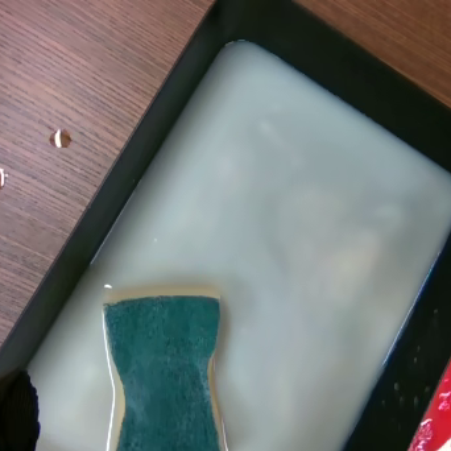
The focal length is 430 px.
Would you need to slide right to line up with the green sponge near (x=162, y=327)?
no
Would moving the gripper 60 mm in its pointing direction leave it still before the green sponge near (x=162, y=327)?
yes
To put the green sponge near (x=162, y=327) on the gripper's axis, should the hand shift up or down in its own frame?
down
